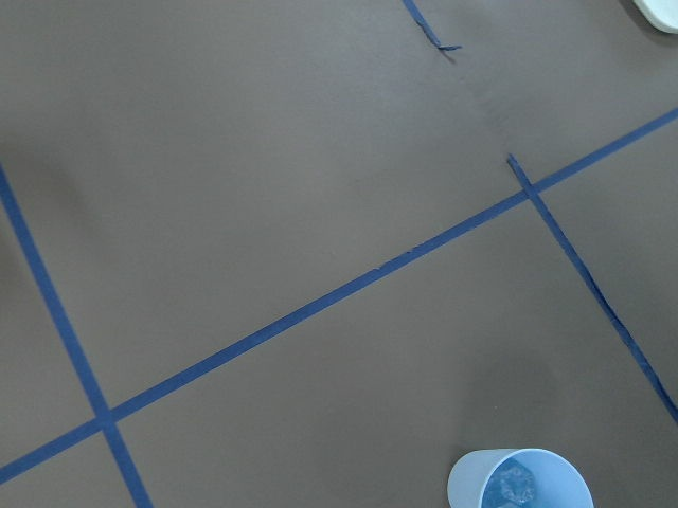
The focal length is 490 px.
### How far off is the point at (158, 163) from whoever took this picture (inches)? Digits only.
16

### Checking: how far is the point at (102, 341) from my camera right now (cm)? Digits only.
37

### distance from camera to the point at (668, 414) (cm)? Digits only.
42

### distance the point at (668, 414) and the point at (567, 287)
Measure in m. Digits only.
0.14

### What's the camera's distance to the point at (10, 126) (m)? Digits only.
0.40

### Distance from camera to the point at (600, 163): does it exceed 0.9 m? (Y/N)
N

